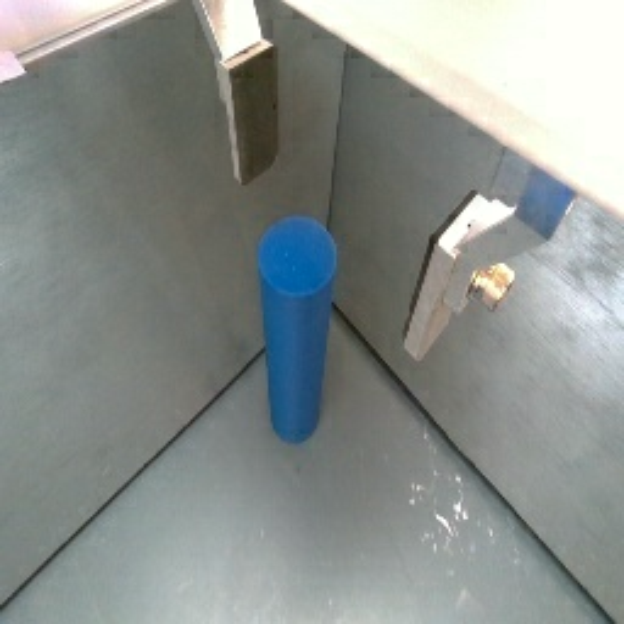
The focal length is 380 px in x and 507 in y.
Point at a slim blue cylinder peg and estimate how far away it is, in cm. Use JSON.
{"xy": [298, 259], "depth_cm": 19.3}
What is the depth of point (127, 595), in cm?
25.7
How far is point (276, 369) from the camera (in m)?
0.24
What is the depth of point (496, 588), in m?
0.27
